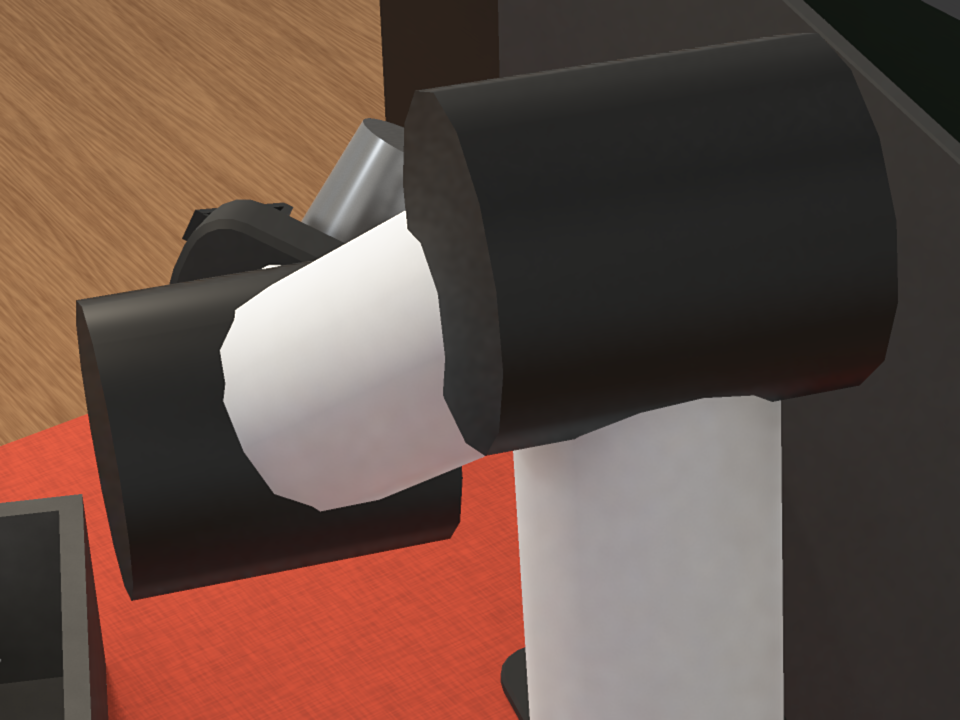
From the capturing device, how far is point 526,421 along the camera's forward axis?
65.6cm

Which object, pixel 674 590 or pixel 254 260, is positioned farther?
pixel 254 260

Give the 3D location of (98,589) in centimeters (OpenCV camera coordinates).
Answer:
(-22.8, 13.7, 148.8)

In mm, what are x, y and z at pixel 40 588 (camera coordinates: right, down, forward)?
(-244, 127, 1379)

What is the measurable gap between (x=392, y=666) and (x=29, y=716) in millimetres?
206

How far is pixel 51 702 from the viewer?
139.8cm

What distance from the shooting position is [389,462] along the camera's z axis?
2.494ft

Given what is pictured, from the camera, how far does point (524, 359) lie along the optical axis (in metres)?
0.64

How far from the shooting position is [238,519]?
796 mm

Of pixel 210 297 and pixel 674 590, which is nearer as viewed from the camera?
pixel 674 590

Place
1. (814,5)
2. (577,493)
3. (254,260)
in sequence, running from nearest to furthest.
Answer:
(577,493) < (254,260) < (814,5)

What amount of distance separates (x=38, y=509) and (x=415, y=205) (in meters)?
0.69

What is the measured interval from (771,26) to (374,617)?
0.53 m

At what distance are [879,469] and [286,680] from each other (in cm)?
47.9

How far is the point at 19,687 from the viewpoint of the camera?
140.9 centimetres

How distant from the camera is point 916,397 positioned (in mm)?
1002

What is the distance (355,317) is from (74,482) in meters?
0.88

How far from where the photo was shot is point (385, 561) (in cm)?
150.4

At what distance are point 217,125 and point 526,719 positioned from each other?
8.657 feet

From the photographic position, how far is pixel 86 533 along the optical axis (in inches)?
53.69

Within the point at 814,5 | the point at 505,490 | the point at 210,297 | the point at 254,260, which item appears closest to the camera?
the point at 210,297

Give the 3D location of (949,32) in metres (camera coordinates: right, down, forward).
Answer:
(0.221, -0.154, 1.172)
